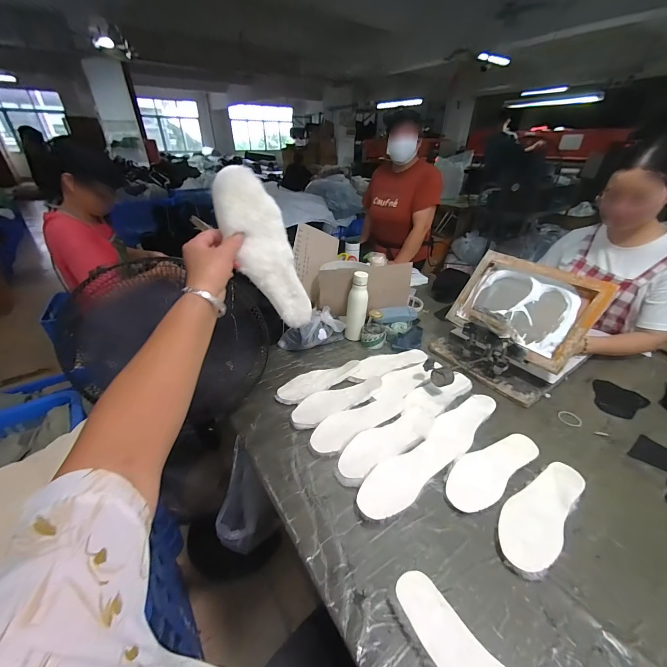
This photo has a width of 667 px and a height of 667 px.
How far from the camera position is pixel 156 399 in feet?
1.102

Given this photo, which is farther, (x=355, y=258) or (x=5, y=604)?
(x=355, y=258)

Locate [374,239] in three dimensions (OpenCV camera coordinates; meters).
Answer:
(0.252, -0.571, 1.836)

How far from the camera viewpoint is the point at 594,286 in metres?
0.788

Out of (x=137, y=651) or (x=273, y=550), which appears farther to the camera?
(x=273, y=550)

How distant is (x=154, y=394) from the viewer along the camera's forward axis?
33.5cm

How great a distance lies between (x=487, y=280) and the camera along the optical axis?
99.3 cm

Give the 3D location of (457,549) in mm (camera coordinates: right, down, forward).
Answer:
(210, 366, 511)

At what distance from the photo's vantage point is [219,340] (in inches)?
32.35

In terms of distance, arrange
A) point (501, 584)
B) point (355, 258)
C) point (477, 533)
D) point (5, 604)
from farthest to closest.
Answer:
point (355, 258), point (477, 533), point (501, 584), point (5, 604)

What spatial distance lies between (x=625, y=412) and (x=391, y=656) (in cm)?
79.6

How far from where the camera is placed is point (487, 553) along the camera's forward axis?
50.6 cm

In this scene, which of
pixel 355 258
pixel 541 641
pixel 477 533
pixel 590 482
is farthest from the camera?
pixel 355 258

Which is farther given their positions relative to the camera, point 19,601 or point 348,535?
point 348,535

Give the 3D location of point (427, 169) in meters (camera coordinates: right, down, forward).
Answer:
(0.478, -0.835, 1.530)

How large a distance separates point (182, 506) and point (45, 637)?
108.4 cm

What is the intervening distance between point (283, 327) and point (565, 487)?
835 mm

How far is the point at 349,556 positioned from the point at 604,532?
0.448 metres

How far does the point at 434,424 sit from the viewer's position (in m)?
0.721

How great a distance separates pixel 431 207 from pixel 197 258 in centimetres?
140.2

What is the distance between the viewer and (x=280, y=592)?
1.001 metres

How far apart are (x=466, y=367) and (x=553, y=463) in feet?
1.136

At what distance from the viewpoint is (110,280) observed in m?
0.584
